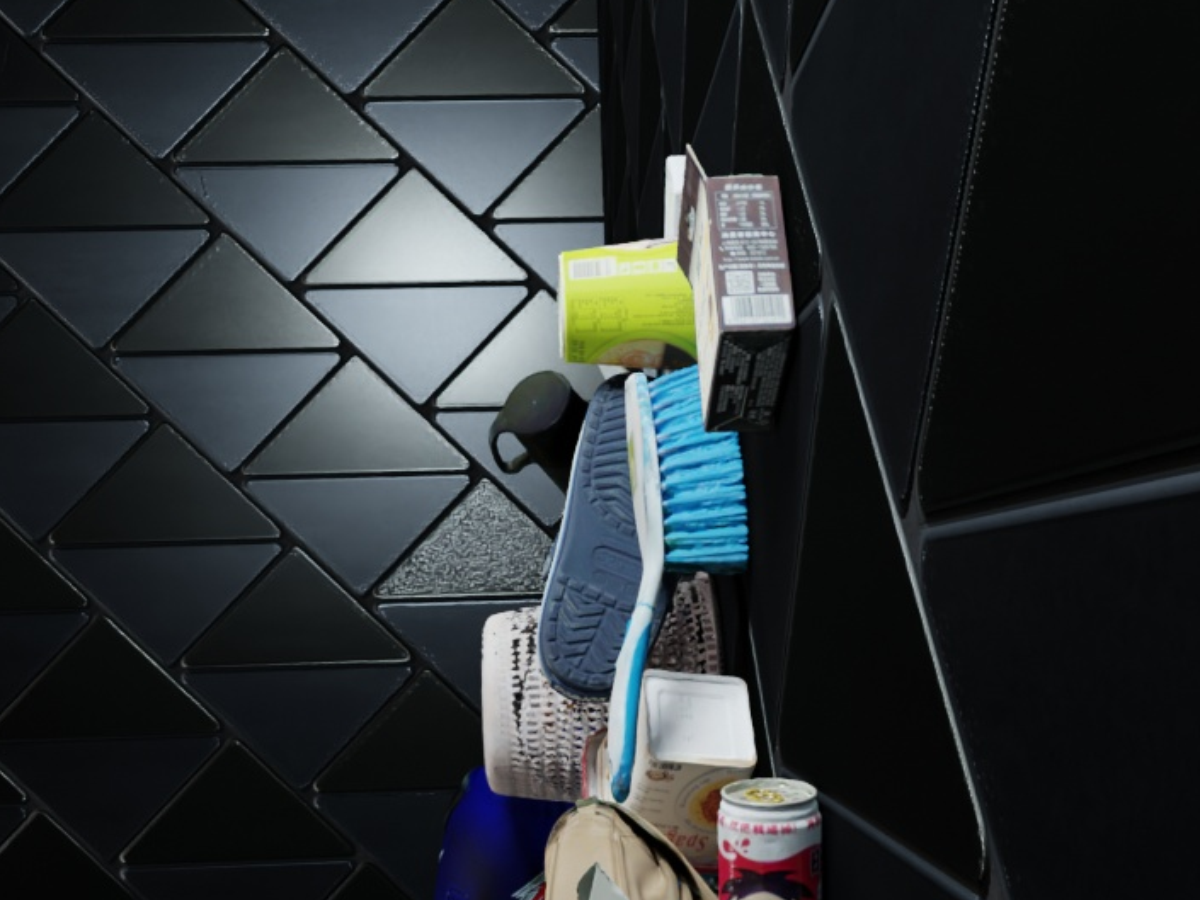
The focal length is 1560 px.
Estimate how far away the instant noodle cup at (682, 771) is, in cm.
109.8
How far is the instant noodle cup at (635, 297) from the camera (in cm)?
114.2
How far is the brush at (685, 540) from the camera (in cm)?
104.4
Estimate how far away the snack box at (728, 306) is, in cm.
89.5
